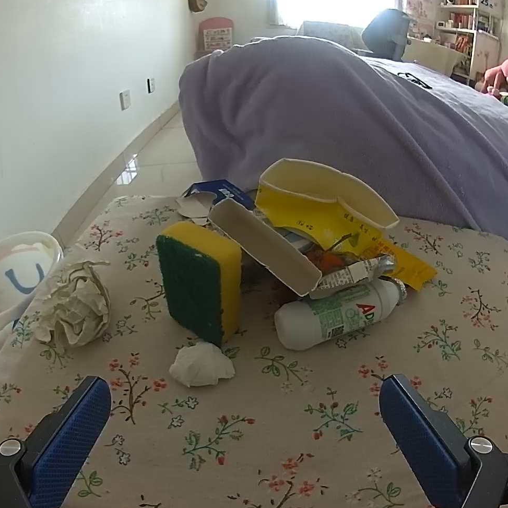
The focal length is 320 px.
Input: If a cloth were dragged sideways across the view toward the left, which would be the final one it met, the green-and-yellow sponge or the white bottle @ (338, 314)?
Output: the green-and-yellow sponge
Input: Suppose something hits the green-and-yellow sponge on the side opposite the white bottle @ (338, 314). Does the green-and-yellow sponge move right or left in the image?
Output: right
